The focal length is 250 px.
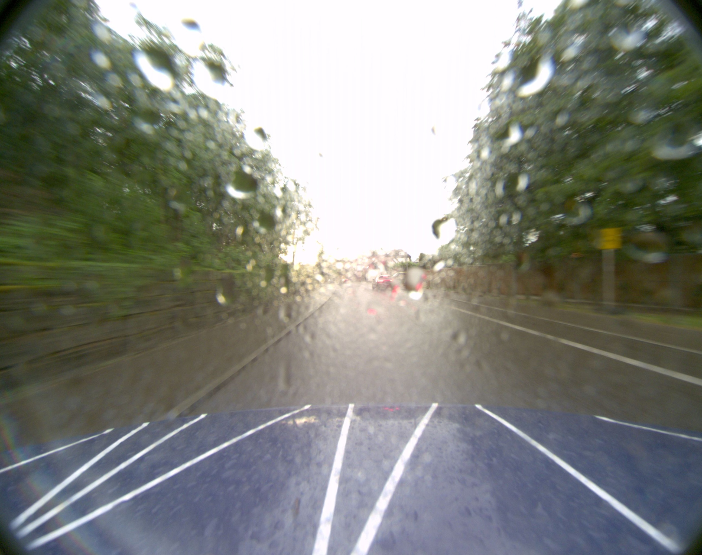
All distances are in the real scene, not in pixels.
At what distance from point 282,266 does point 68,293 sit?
482 inches

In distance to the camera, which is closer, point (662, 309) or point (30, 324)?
point (30, 324)

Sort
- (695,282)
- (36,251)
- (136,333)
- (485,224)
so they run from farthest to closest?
(485,224) → (695,282) → (136,333) → (36,251)

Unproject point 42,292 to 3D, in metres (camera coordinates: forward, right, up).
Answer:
(3.90, -4.90, -0.19)

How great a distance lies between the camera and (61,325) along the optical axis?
3.95 meters

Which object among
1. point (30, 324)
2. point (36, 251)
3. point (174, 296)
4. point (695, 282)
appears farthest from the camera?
point (695, 282)

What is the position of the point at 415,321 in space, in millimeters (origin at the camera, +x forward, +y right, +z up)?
(8637, 2226, -1450)

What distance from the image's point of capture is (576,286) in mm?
10499

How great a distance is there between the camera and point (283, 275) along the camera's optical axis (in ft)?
53.6

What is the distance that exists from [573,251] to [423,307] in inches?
240

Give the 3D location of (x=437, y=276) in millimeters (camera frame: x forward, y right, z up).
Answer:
(23541, 8094, 320)

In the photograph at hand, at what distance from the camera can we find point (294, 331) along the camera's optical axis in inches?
290

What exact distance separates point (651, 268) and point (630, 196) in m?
3.22

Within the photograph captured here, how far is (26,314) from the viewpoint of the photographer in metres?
3.56

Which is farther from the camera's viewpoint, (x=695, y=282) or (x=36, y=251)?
(x=695, y=282)

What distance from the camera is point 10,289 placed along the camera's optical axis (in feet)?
11.5

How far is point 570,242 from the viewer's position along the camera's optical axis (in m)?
9.68

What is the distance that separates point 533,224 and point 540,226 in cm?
33

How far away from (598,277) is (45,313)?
15.8 metres

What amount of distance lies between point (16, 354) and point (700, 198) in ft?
47.6

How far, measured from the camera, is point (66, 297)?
4134mm

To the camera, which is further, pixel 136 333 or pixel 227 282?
pixel 227 282

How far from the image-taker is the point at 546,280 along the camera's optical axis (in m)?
11.5
